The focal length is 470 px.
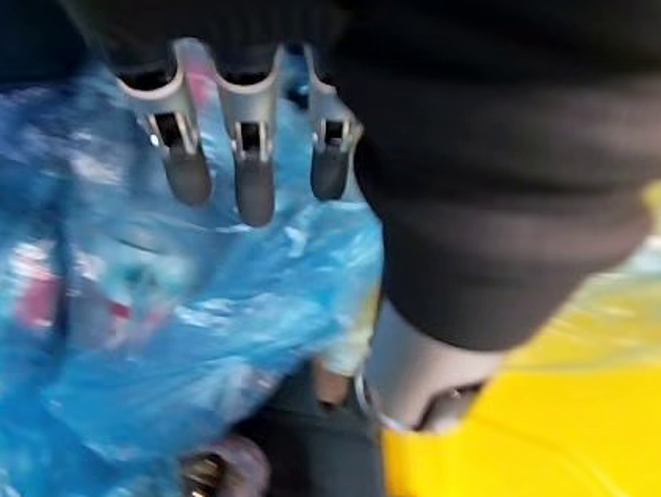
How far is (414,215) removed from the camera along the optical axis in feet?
0.221

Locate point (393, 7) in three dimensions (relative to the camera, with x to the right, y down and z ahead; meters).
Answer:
(0.007, -0.027, 0.057)

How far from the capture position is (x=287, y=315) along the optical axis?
0.176m

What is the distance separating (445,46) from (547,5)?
10mm

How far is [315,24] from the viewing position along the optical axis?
7.0 centimetres

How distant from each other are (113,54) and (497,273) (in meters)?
0.076

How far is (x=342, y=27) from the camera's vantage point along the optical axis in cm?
6.5

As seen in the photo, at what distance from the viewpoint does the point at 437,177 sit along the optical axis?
6.5 centimetres

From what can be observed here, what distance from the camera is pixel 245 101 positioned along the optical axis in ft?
0.482

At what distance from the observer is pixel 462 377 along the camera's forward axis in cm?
8.3

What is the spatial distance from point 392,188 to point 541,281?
25 millimetres

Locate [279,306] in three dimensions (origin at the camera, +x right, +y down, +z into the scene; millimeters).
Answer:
(-19, 22, 175)

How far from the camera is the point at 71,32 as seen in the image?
19.1cm

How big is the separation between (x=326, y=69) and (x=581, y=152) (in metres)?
0.034

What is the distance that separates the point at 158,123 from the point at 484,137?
11.0cm

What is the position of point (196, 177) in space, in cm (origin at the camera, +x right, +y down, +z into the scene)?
(-4.6, -2.4, 16.2)

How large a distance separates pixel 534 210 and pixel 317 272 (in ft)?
0.376

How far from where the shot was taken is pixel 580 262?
0.210 ft
